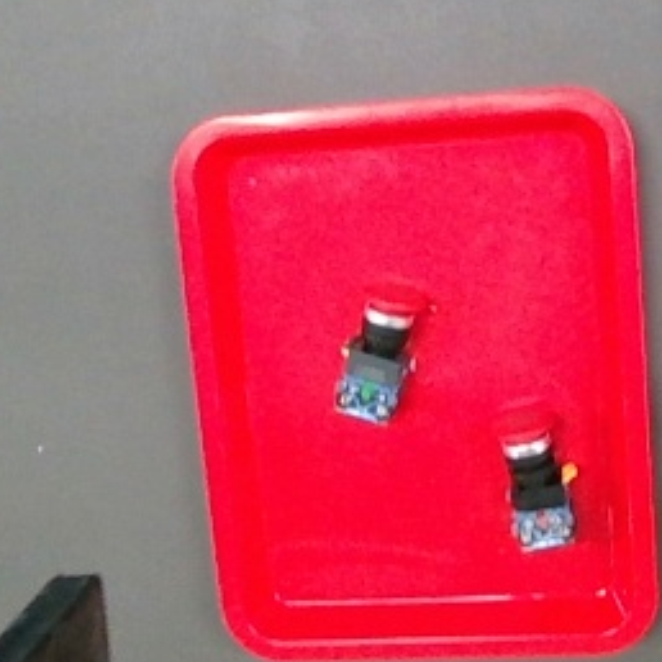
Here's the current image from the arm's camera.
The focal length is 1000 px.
Question: I'm about to grab the red tray. How wide is it, in cm? A rough figure will do. Tell me briefly.
Answer: Measured across, the red tray comes to 27cm.

